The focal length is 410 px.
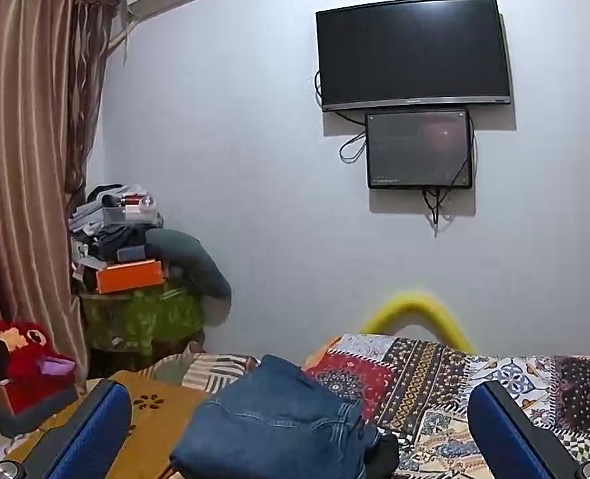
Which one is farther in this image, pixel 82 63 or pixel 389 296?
pixel 82 63

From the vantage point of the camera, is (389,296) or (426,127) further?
(389,296)

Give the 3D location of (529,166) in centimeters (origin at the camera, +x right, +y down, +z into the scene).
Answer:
(85.5, -28.2, 131.4)

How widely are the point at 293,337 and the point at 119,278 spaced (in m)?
0.799

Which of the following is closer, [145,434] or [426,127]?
[145,434]

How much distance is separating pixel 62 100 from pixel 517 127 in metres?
2.039

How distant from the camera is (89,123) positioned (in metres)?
1.976

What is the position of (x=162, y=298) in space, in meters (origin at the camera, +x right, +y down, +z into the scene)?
(-0.562, 0.245, 1.661)

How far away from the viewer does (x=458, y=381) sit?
0.761 m

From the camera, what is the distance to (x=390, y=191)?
1.548 metres

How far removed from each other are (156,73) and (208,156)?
582mm

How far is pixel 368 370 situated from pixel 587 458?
1.588ft

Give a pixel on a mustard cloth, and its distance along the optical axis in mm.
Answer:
(150, 418), 847 mm

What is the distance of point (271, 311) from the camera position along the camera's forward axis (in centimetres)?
182.9

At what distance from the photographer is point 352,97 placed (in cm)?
148.9

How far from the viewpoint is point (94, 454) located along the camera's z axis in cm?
8.9

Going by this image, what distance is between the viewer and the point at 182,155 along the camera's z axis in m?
1.916

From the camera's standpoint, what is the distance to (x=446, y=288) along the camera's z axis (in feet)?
4.930
